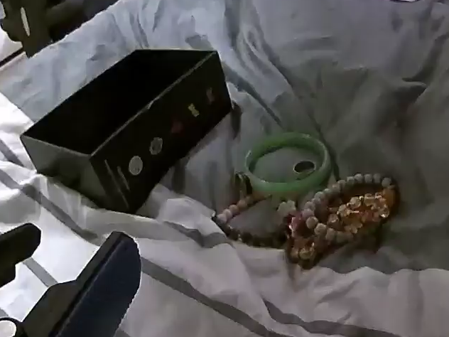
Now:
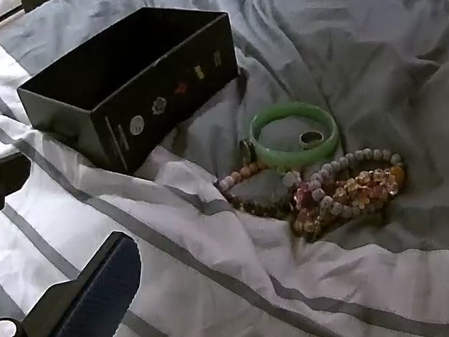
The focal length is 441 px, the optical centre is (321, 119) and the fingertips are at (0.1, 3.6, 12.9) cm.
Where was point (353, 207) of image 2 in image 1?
[347, 232]
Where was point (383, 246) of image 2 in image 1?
[375, 268]
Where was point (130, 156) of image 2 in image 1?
[131, 196]
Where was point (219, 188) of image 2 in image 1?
[217, 222]
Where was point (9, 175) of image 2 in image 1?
[18, 244]
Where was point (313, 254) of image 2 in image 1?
[310, 279]
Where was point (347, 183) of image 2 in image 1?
[340, 208]
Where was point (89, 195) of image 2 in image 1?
[95, 234]
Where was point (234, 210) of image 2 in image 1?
[231, 242]
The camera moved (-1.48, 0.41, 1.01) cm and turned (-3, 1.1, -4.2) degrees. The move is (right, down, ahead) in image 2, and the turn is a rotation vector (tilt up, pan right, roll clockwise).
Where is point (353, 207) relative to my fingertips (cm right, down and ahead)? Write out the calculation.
Match in image 1: (347, 232)
Lens distortion: small
Without the rotation = (347, 232) rotated by (3, -1.1, 4.2) degrees = (331, 209)
Shift in x = 331 − 353 = -22 px
Pixels from centre = 331 − 321 = 10 px
Depth = (focal length × move right − pixels from centre × move ahead) ÷ shift = (441 × (-1.48) − 10 × 1.01) ÷ (-22) = (-652.68 − 10.1) ÷ (-22) = -662.78 ÷ (-22) = 30.1 cm
Right of the camera = (x − centre x) × depth ÷ focal length = (353 − 321) × 30.1 ÷ 441 = 2.2 cm
Down from the camera = (y − centre y) × depth ÷ focal length = (207 − 119) × 30.1 ÷ 441 = 6.0 cm
From the fingertips = (right, down, depth) − fingertips = (2.2, 6.0, 30.1) − (0.1, 3.6, 12.9) = (2.1, 2.4, 17.2) cm
Would the fingertips close on that exact spot? no
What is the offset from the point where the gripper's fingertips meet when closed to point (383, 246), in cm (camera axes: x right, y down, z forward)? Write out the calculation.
Match in image 1: (375, 268)
Lens distortion: small
Without the rotation = (375, 268) rotated by (3, -1.1, 4.2) degrees = (356, 246)
Shift in x = 356 − 383 = -27 px
Pixels from centre = 356 − 321 = 35 px
Depth = (focal length × move right − pixels from centre × move ahead) ÷ shift = (441 × (-1.48) − 35 × 1.01) ÷ (-27) = (-652.68 − 35.35) ÷ (-27) = -688.03 ÷ (-27) = 25.5 cm
Right of the camera ≈ 3.7 cm
Down from the camera ≈ 7.6 cm
From the fingertips = (right, down, depth) − fingertips = (3.7, 7.6, 25.5) − (0.1, 3.6, 12.9) = (3.6, 4.0, 12.6) cm
Would the fingertips close on that exact spot? no
